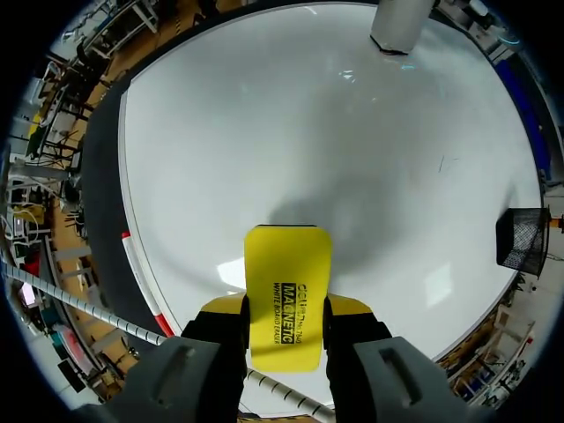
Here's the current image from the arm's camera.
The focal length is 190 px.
Taking depth into account, the yellow rectangular eraser at column 288, row 280 and point column 140, row 253 are 17.9 centimetres apart.
The actual distance between point column 194, row 154 and point column 268, row 300 is close to 14.3 centimetres.
The 3D distance between point column 439, row 251 and point column 297, row 175 comes to 16.3 centimetres.
